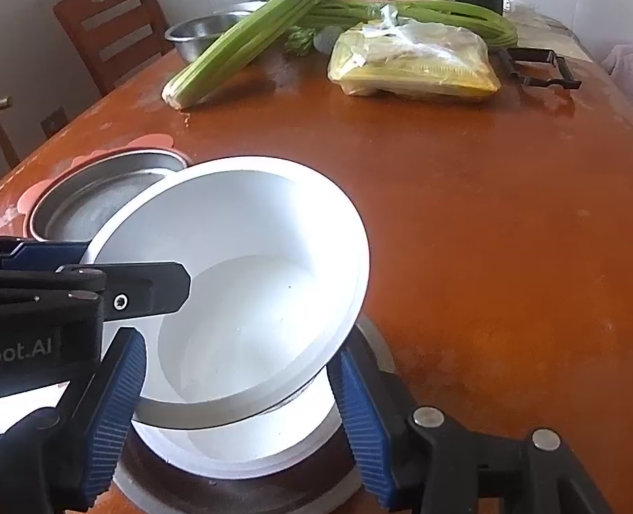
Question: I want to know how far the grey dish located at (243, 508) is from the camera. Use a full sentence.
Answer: The grey dish located at (243, 508) appears at a camera distance of 16.1 cm.

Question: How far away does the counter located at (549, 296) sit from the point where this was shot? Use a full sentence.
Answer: The counter located at (549, 296) lies at roughly 27.0 cm from the camera.

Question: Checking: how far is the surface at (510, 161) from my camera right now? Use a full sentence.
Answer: From where the picture was taken, the surface at (510, 161) is about 38.8 cm away.

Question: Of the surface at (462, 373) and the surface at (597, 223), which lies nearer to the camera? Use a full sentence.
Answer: In this photo, of the surface at (462, 373) and the surface at (597, 223), the one closer to the camera is the surface at (462, 373).

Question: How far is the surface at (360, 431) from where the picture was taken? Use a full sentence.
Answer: The surface at (360, 431) has a depth from the camera of 9.1 cm.

